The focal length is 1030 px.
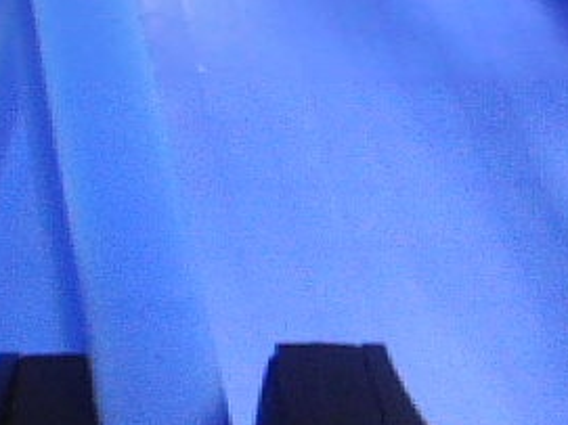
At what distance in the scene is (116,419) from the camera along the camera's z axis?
101mm

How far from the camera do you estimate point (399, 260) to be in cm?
34.0

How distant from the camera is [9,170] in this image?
183mm

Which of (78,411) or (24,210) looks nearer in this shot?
(78,411)

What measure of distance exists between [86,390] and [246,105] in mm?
239

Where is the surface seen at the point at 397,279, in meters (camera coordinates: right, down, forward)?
(0.035, 0.021, 0.334)

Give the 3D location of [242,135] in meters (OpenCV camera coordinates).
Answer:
(-0.013, -0.025, 0.334)

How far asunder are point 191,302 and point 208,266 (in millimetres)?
204

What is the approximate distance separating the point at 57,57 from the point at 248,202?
21.8cm

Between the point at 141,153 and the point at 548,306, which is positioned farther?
the point at 548,306

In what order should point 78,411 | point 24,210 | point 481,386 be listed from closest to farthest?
1. point 78,411
2. point 24,210
3. point 481,386

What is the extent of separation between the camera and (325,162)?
35.2 centimetres

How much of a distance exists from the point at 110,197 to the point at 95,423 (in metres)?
0.02

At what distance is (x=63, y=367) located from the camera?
0.348 feet

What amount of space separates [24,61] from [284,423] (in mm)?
66

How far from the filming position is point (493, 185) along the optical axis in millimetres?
365

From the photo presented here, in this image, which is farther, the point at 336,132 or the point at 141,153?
the point at 336,132

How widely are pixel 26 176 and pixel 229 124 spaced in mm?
173

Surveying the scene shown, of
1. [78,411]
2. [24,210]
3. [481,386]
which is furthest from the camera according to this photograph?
[481,386]

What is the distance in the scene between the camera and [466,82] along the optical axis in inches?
14.86

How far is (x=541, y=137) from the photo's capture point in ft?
1.25

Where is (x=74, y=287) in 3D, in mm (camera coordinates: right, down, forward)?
(-24, 9, 116)

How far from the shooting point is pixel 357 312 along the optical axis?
1.068 feet
